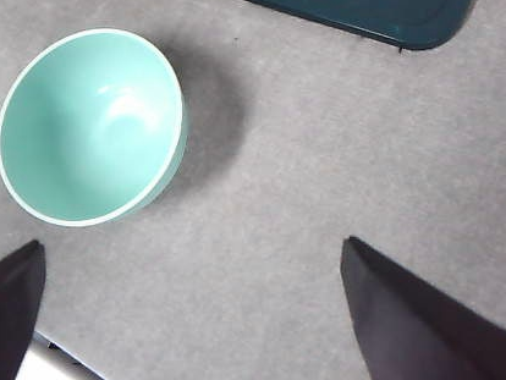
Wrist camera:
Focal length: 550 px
[INFO] Euclidean distance to the green bowl @ (x=92, y=126) from fingertips (centimetres): 26.2
